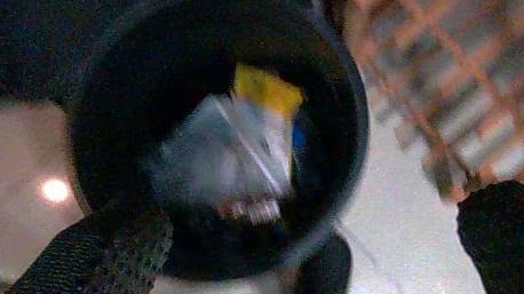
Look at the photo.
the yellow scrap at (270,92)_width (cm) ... 3.3
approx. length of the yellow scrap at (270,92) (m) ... 0.071
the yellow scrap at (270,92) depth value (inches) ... 18.1
